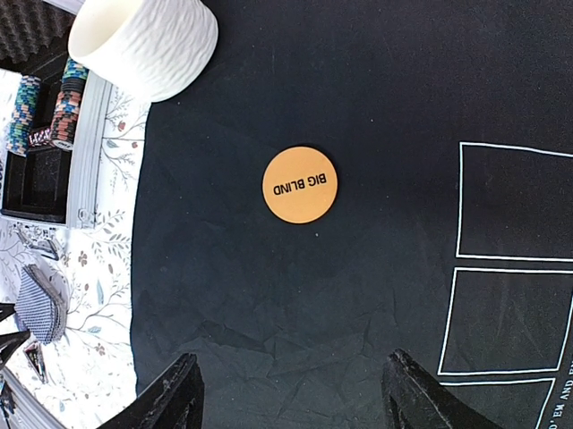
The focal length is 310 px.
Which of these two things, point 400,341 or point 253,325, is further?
point 253,325

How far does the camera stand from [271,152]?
0.202 m

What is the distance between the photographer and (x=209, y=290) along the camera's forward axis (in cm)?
21.2

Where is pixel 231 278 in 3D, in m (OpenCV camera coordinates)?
(-0.039, 0.046, 0.207)

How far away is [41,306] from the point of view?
0.842ft

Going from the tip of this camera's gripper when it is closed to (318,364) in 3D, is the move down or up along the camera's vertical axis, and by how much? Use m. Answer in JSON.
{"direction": "down", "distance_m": 0.048}

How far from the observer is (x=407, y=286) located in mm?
172

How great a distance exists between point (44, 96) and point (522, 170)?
508 mm

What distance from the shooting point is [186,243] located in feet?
0.719

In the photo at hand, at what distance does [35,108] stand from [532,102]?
1.689 ft

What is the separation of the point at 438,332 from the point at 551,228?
100 millimetres

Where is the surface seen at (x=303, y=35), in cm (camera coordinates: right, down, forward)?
(1.1, -13.0, 19.8)

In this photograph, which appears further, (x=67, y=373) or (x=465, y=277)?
(x=67, y=373)

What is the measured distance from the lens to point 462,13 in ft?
0.535

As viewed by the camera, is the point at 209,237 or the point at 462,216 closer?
the point at 462,216

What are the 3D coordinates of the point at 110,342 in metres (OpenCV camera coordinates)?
(-0.175, 0.128, 0.247)

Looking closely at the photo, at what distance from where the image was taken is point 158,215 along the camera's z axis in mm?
228

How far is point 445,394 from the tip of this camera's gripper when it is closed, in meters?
0.051

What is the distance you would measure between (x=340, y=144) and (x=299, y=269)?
0.084 m

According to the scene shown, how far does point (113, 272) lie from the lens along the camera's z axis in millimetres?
246

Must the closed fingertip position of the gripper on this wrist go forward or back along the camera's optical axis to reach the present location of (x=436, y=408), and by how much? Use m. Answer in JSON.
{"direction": "back", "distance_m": 0.037}

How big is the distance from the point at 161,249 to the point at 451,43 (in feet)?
0.865

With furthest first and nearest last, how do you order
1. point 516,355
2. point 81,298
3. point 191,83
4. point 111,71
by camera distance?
point 81,298, point 191,83, point 111,71, point 516,355

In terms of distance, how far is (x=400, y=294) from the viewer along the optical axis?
6.81 inches

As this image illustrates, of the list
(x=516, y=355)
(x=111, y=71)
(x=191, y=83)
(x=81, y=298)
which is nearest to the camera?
(x=516, y=355)

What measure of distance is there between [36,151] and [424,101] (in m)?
0.417

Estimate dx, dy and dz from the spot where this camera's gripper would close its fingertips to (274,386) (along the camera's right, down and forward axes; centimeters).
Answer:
(-1.1, 7.2, 10.1)
